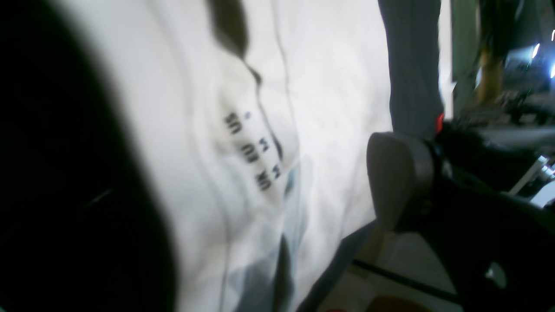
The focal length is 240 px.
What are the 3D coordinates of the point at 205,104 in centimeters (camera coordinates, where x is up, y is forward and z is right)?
(2.0, 8.5, -2.8)

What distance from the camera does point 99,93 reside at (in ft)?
0.213

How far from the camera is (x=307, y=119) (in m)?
0.128

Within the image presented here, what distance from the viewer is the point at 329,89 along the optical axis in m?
0.137

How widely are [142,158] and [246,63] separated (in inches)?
2.14

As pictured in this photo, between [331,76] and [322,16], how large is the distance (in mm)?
31

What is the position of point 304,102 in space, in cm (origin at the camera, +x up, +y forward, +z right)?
(3.0, 12.5, 1.2)

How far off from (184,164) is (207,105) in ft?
0.074

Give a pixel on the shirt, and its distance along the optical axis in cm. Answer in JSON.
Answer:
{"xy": [330, 87], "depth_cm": 13.7}

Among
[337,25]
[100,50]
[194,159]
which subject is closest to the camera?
[100,50]

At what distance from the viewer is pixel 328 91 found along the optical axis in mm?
136

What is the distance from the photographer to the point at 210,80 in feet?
0.279

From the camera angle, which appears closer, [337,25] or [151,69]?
[151,69]

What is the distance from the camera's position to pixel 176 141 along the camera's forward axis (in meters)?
0.079

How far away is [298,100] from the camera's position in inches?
4.81

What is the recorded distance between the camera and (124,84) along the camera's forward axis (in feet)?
0.222

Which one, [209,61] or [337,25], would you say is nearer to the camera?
[209,61]
